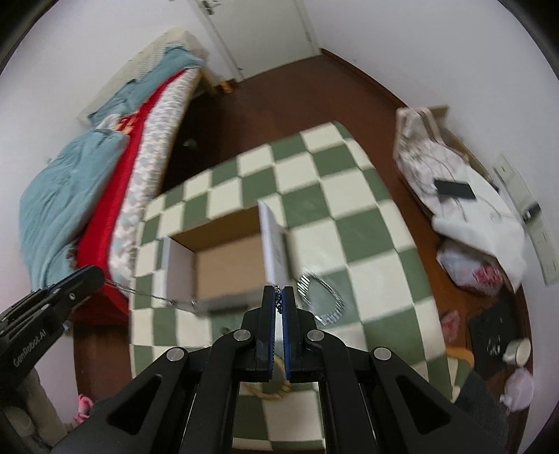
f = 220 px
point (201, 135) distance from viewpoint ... 148.3 centimetres
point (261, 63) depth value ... 166.1 centimetres
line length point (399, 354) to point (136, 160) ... 95.3 centimetres
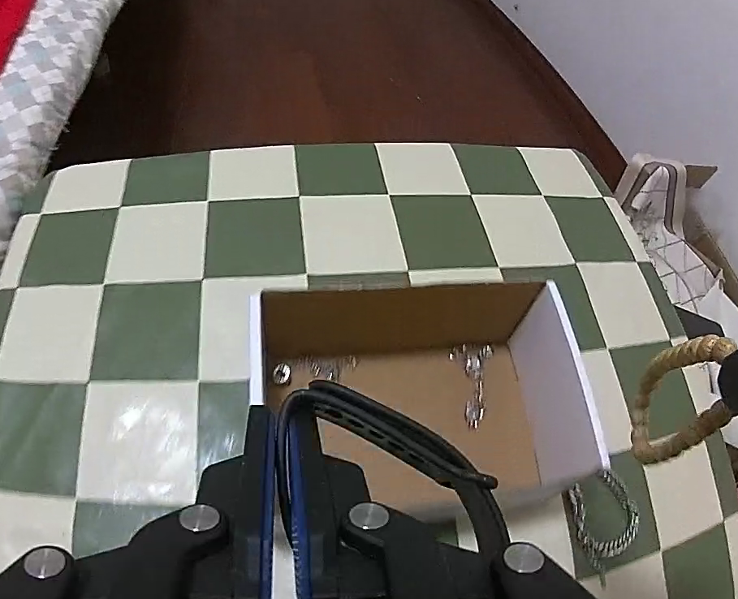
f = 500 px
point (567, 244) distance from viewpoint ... 41.8 centimetres
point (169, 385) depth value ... 29.8 centimetres
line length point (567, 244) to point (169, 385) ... 34.3 centimetres
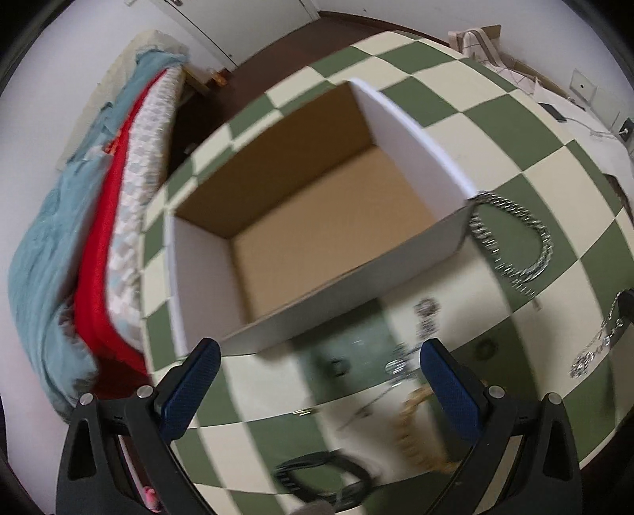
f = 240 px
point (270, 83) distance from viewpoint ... 111.4 centimetres
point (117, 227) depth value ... 39.1 centimetres
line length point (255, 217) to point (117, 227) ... 42.0 centimetres
